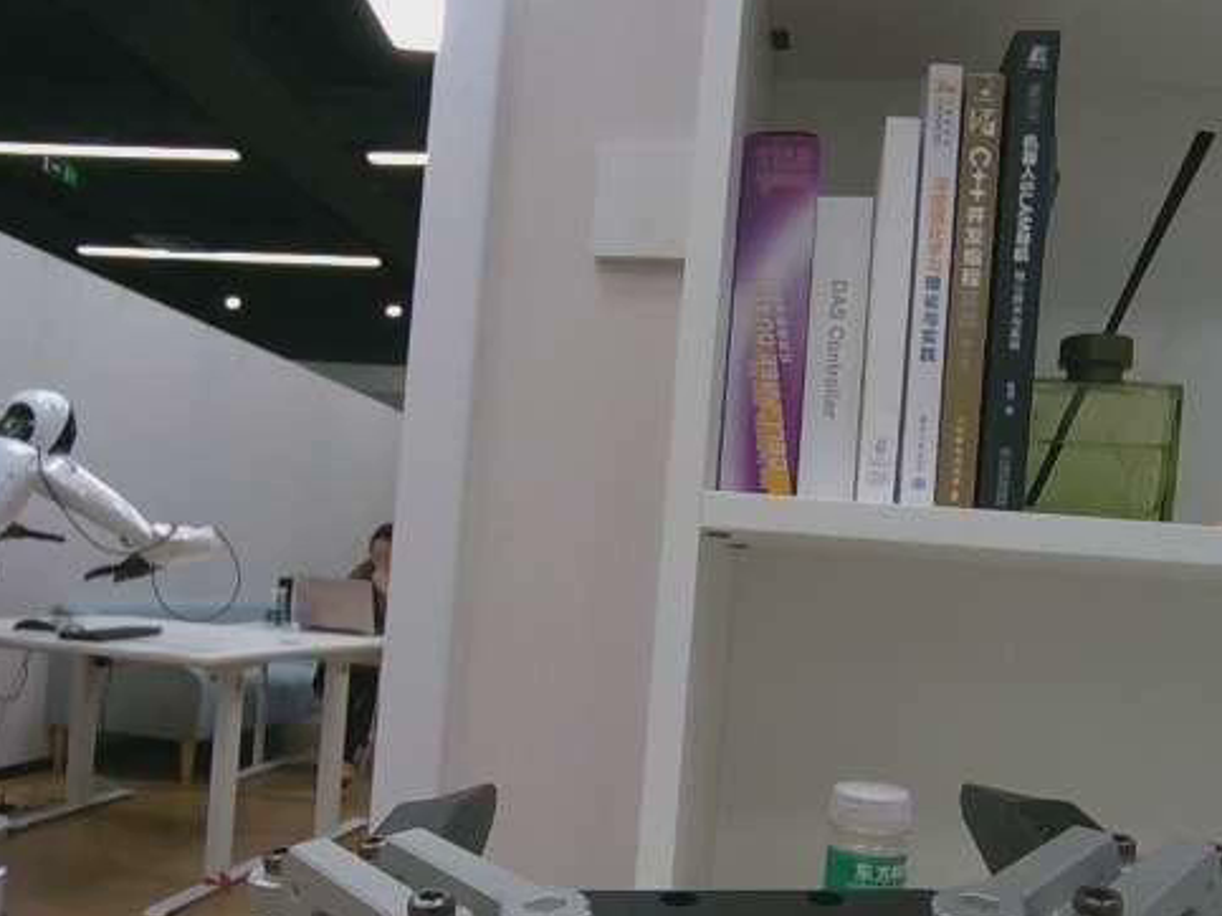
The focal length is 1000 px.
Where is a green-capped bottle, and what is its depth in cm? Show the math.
Location: (866, 836)
Edge pixels: (831, 836), (909, 836)
Apparent size = 909 − 831 = 78 px
Physical size ≈ 3.8 cm
Depth = focal length × physical size ÷ apparent size = 1000 × 3.8 ÷ 78 = 48.7 cm
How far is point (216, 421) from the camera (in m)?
4.746
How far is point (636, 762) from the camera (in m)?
0.736
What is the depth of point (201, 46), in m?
4.744
